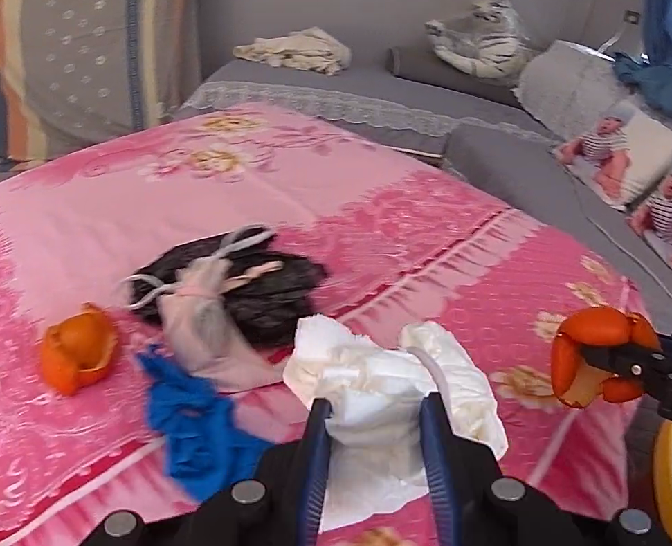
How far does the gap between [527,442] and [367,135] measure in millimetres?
1389

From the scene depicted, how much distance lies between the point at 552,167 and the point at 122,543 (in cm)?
146.7

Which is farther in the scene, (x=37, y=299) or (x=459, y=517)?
(x=37, y=299)

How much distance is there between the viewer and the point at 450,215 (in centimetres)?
48.6

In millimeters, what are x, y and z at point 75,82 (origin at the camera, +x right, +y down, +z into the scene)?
(-1277, -942, 1638)

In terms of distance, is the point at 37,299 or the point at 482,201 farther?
the point at 482,201

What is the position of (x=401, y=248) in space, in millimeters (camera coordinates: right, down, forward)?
(66, -25, 425)

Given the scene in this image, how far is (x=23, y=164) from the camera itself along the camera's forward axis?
1.761 metres

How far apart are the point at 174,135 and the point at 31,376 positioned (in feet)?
1.496

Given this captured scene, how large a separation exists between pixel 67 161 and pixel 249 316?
446 millimetres

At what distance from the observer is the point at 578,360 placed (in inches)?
8.32

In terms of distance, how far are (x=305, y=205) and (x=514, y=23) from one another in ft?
6.985

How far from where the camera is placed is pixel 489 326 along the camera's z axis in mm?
329

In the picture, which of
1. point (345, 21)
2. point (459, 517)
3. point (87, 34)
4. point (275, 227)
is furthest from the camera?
point (345, 21)

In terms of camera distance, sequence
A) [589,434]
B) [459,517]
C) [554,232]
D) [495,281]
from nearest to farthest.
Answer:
[459,517] → [589,434] → [495,281] → [554,232]

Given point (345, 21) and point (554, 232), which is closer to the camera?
point (554, 232)

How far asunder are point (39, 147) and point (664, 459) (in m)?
2.539

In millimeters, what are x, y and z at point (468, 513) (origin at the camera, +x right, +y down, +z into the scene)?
(24, 45, 68)

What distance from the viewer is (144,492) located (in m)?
0.193

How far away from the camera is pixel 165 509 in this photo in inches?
7.37

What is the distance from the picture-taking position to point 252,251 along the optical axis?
0.298 metres

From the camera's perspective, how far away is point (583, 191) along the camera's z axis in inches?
44.70

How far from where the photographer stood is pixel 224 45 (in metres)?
2.069
